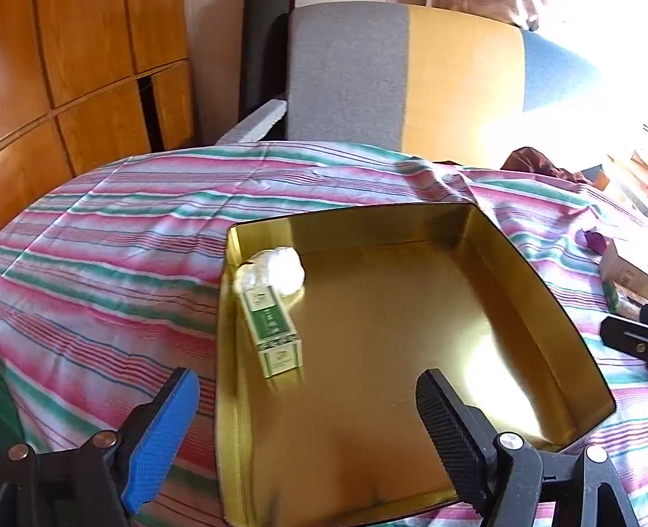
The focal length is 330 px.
Along the viewing direction, how far away is the white wrapped ball at (284,267)? Reply in plain English.
30.4 centimetres, roughly.
Along the viewing direction, how far away is the shallow gold tray at (535,283)? Reply in plain English.
25.9 centimetres, roughly.
Along the viewing direction, how far away is the spot at pixel (429,77)? Reply in plain English.
86.0 centimetres, roughly.
Along the viewing direction, how far away is the spot at pixel (112,172)? Reply in plain English.
57.5 centimetres, roughly.
Along the viewing direction, how far away is the spot at pixel (129,111)? Reply in plain English.
87.8 centimetres, roughly.
Along the viewing direction, how far away is the spot at pixel (94,312)? Reply in plain English.
29.6 centimetres, roughly.
Q: distance between the shallow gold tray at (535,283) and the white wrapped ball at (284,267)? Reply in plain English.
Straight line: 23.5 centimetres.
Work out how far the spot at pixel (505,382) is from the spot at pixel (129,111). Reply in plain English.
Approximately 118.7 centimetres.
